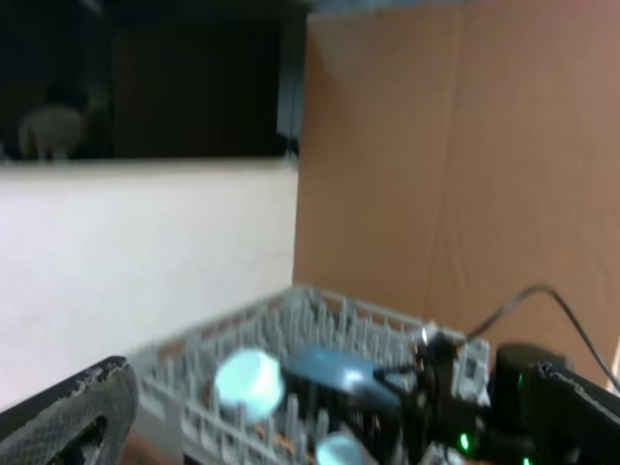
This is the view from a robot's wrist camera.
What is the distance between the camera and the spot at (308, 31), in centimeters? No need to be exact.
110 centimeters.
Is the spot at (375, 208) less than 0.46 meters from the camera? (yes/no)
No.
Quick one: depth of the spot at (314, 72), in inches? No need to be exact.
44 inches.
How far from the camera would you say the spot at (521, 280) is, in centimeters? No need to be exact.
90 centimeters.
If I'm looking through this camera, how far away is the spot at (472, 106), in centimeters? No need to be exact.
89 centimeters.
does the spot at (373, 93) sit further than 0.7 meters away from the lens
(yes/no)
Yes.
